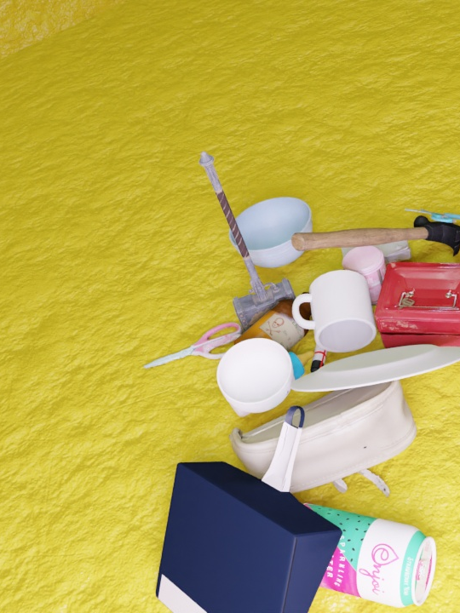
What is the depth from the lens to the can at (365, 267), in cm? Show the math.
Opposite edges: (372, 245), (372, 304)
Real size across the line of sight ≈ 9.4 cm
Apparent size = 304 - 245 = 59 px
Focal length ≈ 780 px
Distance from the camera = focal length × real size / apparent size = 780 × 9.4 / 59 = 124.3 cm
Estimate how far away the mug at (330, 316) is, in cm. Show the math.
Opposite edges: (292, 311), (372, 311)
Real size across the line of sight ≈ 12.0 cm
Apparent size = 372 - 292 = 80 px
Distance from the camera = focal length × real size / apparent size = 780 × 12.0 / 80 = 117.0 cm
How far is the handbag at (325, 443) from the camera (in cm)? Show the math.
Opposite edges: (237, 456), (416, 427)
Real size across the line of sight ≈ 24.0 cm
Apparent size = √((416 - 237)² + (456 - 427)²) = 181 px
Distance from the camera = focal length × real size / apparent size = 780 × 24.0 / 181 = 103.4 cm
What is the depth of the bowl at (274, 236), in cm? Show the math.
Opposite edges: (237, 222), (312, 222)
Real size across the line of sight ≈ 13.3 cm
Apparent size = 312 - 237 = 75 px
Distance from the camera = focal length × real size / apparent size = 780 × 13.3 / 75 = 138.3 cm
